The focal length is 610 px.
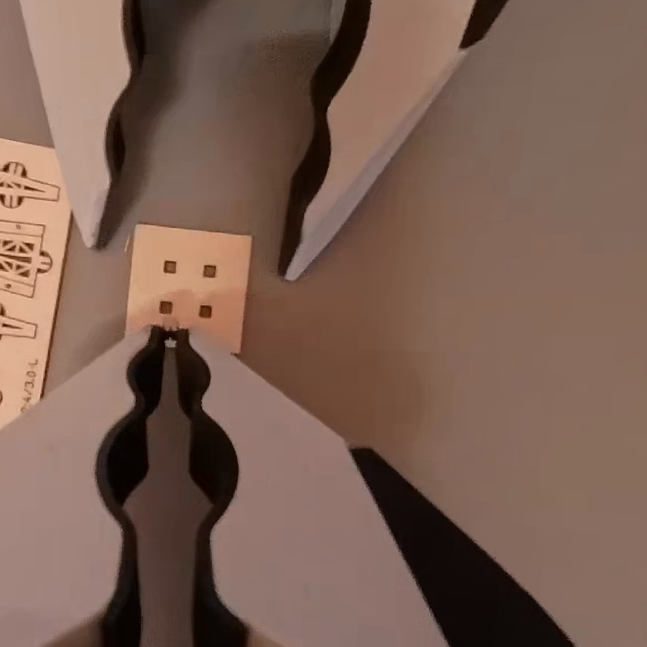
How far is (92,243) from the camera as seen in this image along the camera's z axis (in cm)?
15.4

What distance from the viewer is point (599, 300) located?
20.1 centimetres

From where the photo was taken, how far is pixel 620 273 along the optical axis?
0.20 meters

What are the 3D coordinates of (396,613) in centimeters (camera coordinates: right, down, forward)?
(0.7, 3.4, 7.2)

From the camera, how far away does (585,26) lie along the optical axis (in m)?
0.20

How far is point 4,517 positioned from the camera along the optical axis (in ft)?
0.24

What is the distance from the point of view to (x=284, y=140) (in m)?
0.17

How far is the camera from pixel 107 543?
0.07 meters

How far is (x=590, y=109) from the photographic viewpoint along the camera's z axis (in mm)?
200

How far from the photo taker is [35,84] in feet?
0.51
